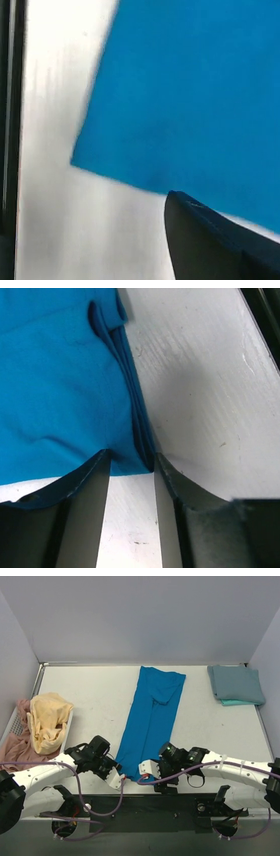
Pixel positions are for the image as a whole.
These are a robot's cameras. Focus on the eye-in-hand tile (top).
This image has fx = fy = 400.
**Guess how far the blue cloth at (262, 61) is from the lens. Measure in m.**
Around 0.192 m.

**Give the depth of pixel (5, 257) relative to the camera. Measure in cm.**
Around 20.4 cm.

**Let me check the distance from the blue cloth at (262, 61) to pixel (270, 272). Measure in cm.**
Around 13.3 cm.

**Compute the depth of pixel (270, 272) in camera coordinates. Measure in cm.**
Around 7.8 cm.

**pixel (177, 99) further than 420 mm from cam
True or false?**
False.

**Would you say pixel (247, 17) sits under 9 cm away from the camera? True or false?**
False.

